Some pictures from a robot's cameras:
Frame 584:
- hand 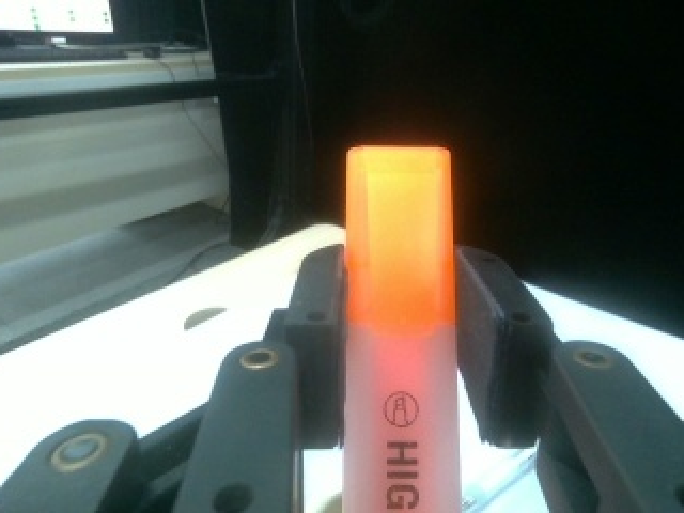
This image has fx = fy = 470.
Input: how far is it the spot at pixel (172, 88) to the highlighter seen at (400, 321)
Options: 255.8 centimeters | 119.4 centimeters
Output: 119.4 centimeters
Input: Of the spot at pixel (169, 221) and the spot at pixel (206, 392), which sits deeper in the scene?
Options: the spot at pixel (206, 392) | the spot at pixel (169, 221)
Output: the spot at pixel (169, 221)
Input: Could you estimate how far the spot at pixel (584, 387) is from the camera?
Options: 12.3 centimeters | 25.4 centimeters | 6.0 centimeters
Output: 6.0 centimeters
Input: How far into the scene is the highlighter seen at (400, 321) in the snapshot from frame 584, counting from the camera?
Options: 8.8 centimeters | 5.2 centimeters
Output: 8.8 centimeters
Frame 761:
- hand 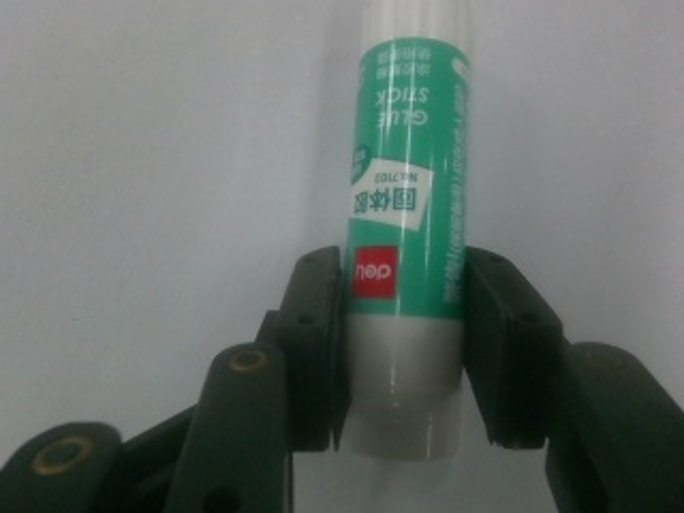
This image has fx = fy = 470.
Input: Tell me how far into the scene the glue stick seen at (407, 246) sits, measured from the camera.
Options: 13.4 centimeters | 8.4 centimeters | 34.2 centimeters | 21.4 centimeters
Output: 8.4 centimeters
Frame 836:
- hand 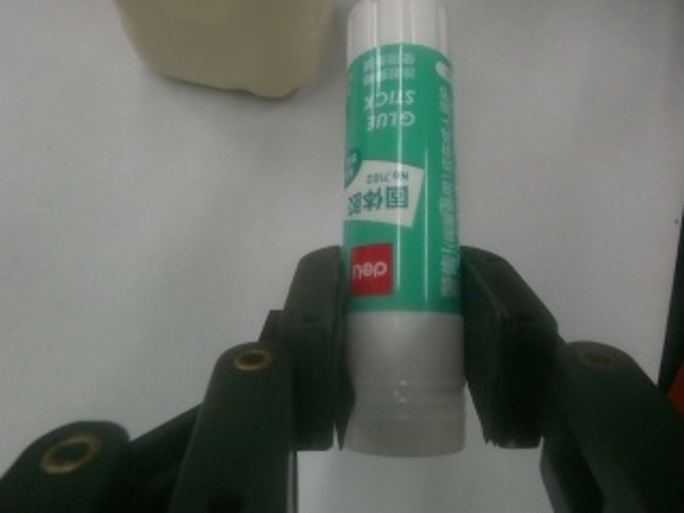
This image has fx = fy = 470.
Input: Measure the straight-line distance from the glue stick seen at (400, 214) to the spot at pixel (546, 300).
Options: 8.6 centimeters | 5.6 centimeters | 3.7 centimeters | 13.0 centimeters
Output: 13.0 centimeters
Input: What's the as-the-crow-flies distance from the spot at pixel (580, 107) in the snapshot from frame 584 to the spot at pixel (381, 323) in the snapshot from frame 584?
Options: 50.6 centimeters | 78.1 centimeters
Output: 78.1 centimeters
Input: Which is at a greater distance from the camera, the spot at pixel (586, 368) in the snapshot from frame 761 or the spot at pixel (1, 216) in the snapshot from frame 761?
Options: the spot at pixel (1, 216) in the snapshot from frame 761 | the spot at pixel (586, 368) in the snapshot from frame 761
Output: the spot at pixel (1, 216) in the snapshot from frame 761
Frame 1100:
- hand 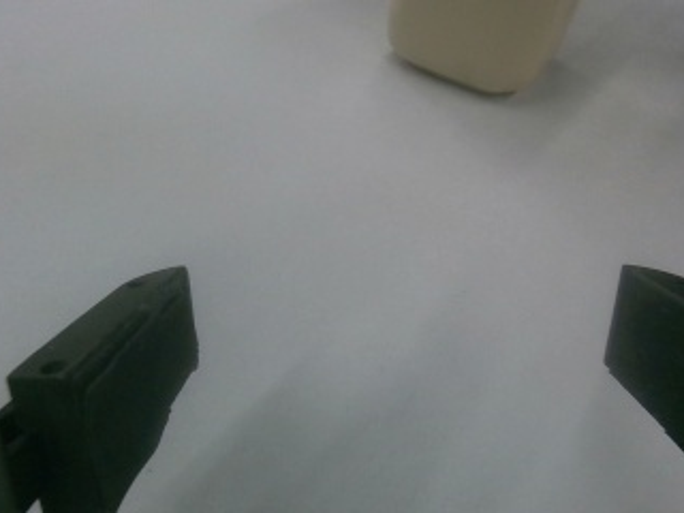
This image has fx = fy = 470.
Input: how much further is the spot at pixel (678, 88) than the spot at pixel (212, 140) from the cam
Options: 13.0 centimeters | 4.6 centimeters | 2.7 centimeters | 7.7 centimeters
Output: 4.6 centimeters
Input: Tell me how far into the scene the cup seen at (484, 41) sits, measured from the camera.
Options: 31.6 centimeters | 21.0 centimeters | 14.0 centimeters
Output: 21.0 centimeters
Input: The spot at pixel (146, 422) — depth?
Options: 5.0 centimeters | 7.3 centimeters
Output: 7.3 centimeters
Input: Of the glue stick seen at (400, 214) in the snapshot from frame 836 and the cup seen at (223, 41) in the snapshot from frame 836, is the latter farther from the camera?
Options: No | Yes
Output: Yes
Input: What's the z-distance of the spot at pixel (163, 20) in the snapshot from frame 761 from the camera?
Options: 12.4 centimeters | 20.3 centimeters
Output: 12.4 centimeters
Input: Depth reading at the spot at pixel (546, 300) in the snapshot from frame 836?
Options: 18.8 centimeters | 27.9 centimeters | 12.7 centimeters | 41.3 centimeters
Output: 18.8 centimeters
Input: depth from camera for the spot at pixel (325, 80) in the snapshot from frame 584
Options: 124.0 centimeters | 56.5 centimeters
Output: 124.0 centimeters
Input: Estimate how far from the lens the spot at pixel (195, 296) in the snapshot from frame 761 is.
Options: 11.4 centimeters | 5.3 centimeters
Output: 11.4 centimeters
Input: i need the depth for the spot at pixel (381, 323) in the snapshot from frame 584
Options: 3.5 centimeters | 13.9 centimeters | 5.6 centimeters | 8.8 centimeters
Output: 8.8 centimeters
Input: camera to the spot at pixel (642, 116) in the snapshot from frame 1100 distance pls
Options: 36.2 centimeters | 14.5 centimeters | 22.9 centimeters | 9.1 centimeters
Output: 22.9 centimeters
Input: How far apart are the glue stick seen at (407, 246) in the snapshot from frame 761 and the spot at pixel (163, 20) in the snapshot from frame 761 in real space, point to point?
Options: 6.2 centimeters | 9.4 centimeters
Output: 9.4 centimeters
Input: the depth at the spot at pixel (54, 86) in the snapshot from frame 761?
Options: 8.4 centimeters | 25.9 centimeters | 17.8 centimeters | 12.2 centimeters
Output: 12.2 centimeters
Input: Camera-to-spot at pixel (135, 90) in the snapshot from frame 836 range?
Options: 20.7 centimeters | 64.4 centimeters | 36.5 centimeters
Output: 20.7 centimeters
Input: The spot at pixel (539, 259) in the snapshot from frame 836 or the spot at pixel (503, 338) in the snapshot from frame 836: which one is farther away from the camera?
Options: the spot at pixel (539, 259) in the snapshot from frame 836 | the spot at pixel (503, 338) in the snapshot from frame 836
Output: the spot at pixel (539, 259) in the snapshot from frame 836
